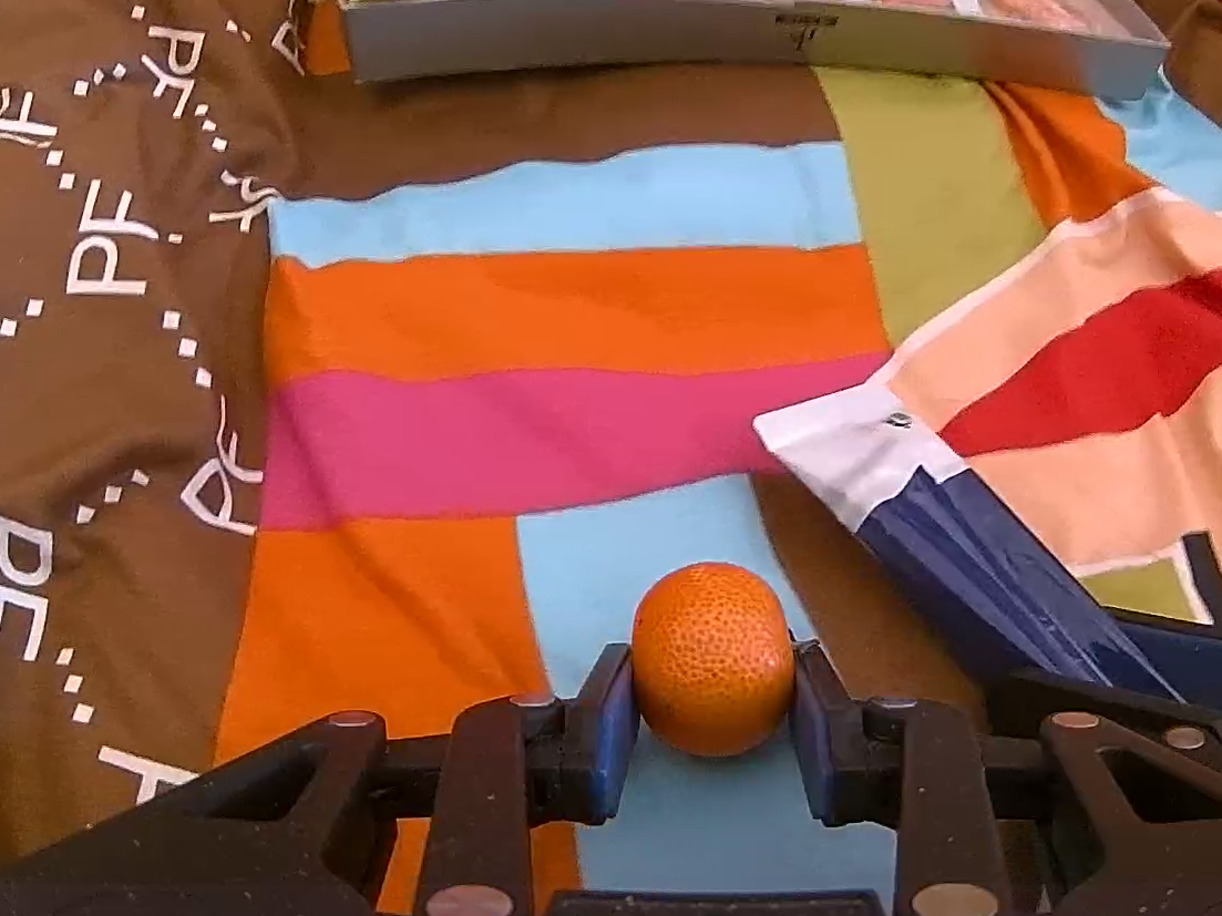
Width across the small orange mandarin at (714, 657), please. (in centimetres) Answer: 2.8 cm
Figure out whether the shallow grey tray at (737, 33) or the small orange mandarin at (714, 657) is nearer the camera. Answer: the small orange mandarin
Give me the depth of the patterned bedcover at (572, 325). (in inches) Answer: 9.0 in
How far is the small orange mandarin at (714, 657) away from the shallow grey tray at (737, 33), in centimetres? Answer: 23.6 cm
